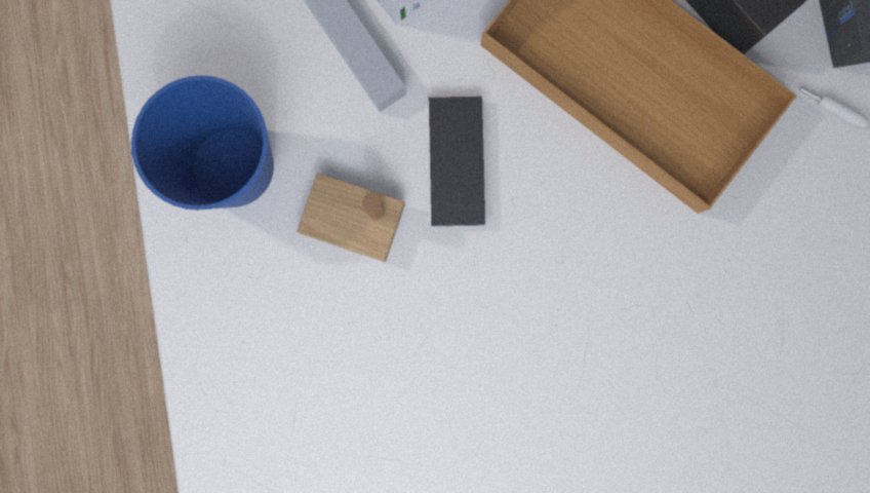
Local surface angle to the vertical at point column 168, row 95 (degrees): 10
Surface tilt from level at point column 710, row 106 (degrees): 0
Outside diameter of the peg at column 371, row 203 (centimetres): 1.4
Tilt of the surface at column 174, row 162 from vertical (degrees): 9
